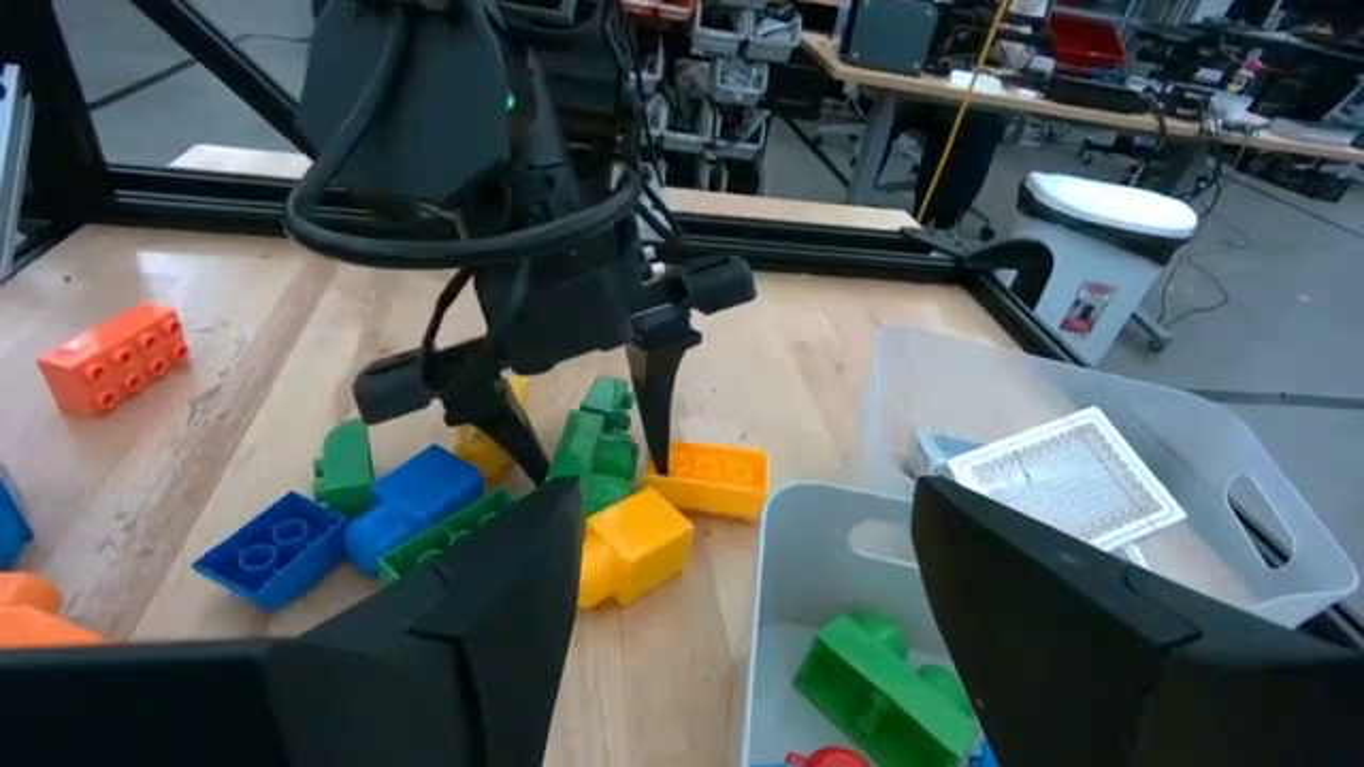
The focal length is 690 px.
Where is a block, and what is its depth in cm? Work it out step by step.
Location: (131, 350)
Endpoints: (99, 326), (135, 393)
Apparent size = √((135 − 99)² + (393 − 326)²) = 76 px
Real size ≈ 3.8 cm
Distance from the camera = focal length × real size ÷ apparent size = 690 × 3.8 ÷ 76 = 34.5 cm
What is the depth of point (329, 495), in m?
0.294
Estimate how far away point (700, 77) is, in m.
2.050
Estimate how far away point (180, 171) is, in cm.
54.7
